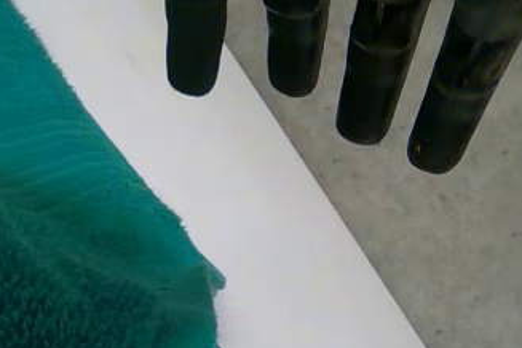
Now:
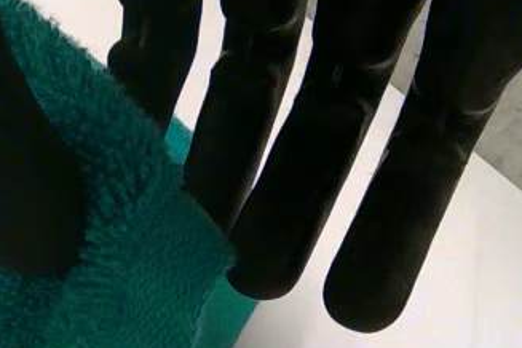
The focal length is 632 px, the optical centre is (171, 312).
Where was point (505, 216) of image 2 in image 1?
out of view
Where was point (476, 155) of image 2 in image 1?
out of view
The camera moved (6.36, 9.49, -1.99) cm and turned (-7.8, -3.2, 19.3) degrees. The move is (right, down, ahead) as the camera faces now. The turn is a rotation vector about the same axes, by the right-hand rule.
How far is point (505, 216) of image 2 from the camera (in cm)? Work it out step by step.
In image 1: out of view, so can't triangulate
Depth by eye ≈ 49.6 cm
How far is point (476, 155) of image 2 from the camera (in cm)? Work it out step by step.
In image 1: out of view, so can't triangulate
Depth by eye ≈ 58.5 cm
